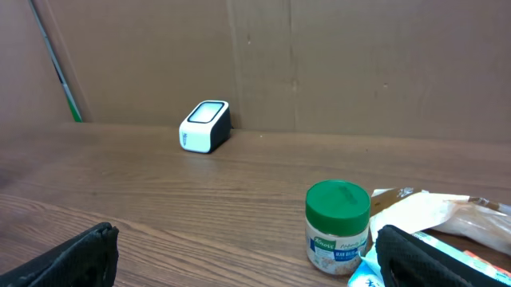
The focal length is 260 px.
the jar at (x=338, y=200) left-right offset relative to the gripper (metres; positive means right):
+0.086
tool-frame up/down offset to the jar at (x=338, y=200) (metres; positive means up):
-0.094
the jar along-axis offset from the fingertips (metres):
0.146
